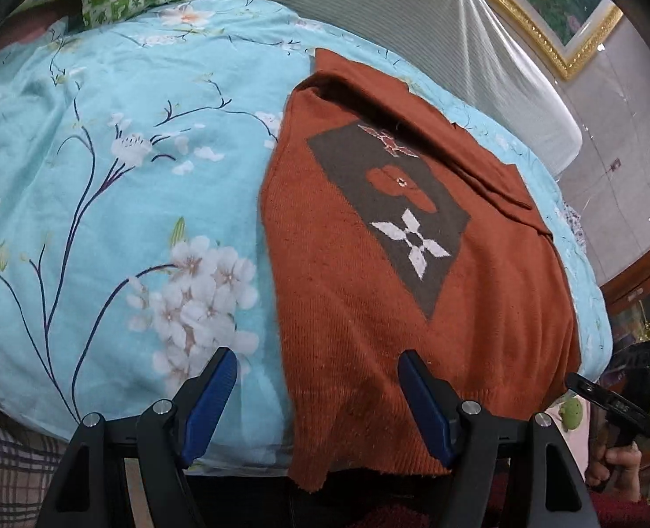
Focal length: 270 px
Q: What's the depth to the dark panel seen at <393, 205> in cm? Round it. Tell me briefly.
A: It's about 19 cm away.
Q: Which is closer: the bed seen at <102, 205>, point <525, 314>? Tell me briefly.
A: It looks like the bed seen at <102, 205> is nearer.
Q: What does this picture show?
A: It shows a gripper's view of an orange knitted garment lying on a bed with blue floral bedding.
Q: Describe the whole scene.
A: A rust-orange knitted sweater with a dark, flower-decorated patch lies on a bed with a light blue floral cover. Two black gripper jaws with blue pads reach in from the bottom, and a hand holding a black handle is at the right edge. Part of a gold picture frame and a tiled surface can be seen at the top right.
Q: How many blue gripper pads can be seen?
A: There are two blue gripper pads.
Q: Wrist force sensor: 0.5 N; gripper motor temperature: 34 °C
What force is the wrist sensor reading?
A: The wrist force sensor reads 0.5 N.
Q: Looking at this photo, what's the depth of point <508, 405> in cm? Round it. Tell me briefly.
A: Approximately 15 cm.
